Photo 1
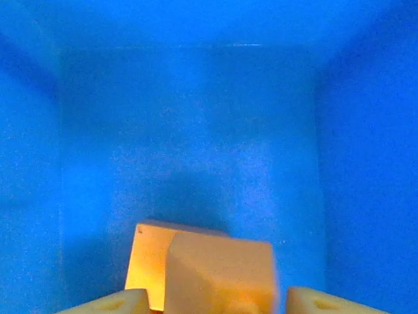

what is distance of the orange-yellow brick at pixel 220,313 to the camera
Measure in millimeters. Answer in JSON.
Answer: {"estimate_mm": 80}
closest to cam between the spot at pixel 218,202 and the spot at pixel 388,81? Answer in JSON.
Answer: {"estimate": "spot at pixel 388,81"}
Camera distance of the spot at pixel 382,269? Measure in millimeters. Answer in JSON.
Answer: {"estimate_mm": 116}
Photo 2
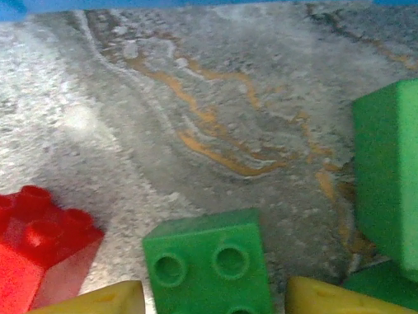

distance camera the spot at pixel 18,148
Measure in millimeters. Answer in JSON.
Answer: {"estimate_mm": 110}
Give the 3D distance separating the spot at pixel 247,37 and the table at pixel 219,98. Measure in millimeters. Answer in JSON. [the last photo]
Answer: {"estimate_mm": 20}
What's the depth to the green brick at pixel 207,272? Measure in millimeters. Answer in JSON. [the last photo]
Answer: {"estimate_mm": 77}
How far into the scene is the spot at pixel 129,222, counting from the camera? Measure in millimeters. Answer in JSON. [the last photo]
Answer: {"estimate_mm": 106}
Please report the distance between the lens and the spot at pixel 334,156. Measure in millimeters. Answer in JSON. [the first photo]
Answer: {"estimate_mm": 151}
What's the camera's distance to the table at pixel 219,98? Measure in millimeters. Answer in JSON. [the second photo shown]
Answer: {"estimate_mm": 99}
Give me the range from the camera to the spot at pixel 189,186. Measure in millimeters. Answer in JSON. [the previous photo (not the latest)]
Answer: {"estimate_mm": 165}
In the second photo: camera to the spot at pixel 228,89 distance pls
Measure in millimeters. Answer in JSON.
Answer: {"estimate_mm": 99}
